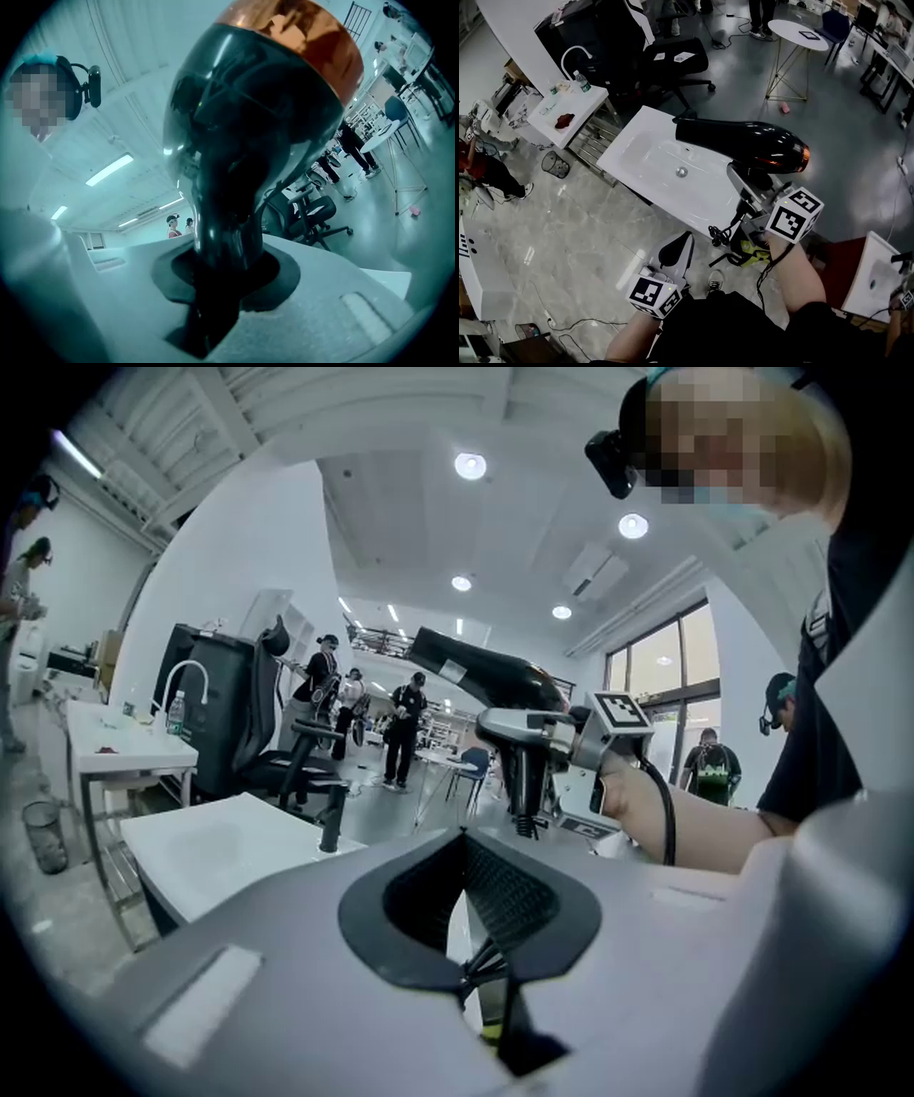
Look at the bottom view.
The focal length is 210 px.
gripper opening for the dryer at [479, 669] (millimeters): 61
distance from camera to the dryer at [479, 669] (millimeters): 248
